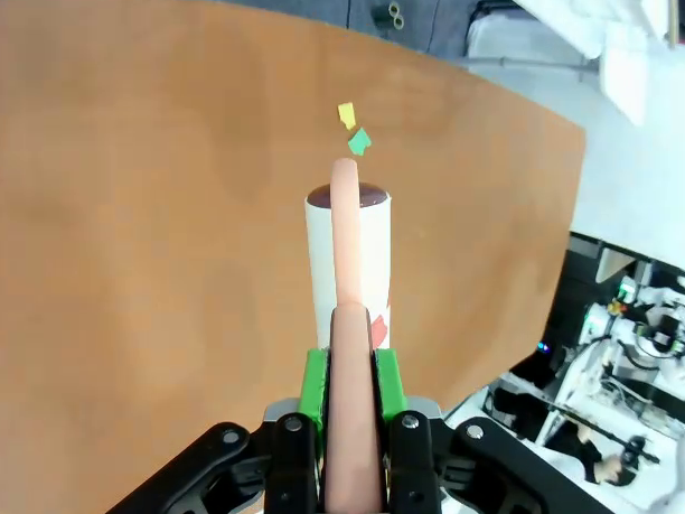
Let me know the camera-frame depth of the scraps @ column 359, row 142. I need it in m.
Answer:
0.405 metres
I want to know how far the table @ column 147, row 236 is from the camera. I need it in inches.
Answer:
11.7 inches
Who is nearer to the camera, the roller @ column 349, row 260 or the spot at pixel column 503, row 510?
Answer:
the spot at pixel column 503, row 510
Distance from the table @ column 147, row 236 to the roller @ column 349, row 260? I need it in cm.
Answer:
20.7 centimetres
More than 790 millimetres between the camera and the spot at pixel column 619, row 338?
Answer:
yes
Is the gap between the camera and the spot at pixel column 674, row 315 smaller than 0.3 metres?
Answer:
no
